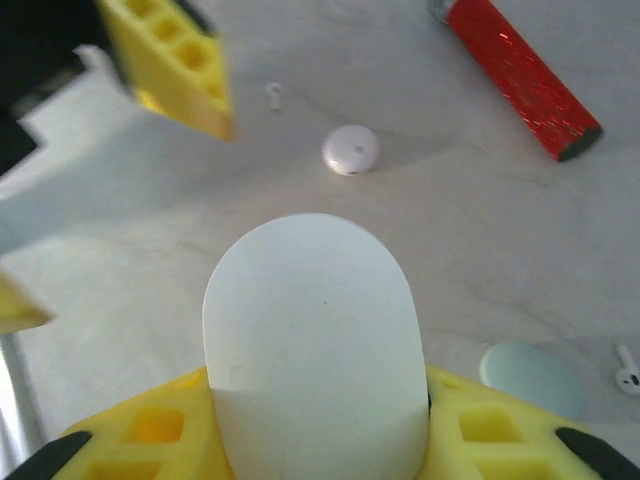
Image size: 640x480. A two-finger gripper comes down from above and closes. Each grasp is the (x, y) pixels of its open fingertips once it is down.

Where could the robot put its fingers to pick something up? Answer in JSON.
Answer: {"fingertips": [[315, 162], [388, 150]]}

